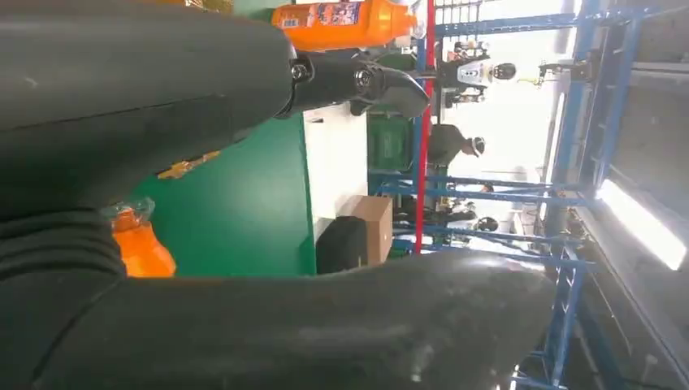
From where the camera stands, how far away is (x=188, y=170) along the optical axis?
492 millimetres

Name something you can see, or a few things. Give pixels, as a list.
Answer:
- black case [340, 244]

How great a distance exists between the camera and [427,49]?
83.80 inches
